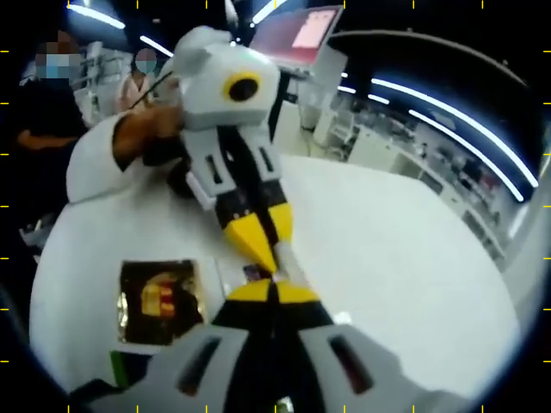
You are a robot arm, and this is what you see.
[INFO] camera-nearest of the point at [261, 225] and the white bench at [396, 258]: point at [261, 225]
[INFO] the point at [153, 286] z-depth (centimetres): 10
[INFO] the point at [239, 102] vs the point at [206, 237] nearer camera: point at [239, 102]
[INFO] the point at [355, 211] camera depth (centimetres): 26
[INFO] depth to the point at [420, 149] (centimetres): 342
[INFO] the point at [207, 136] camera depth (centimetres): 14
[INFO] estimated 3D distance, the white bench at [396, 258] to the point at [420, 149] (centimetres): 513
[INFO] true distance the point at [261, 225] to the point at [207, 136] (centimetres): 9
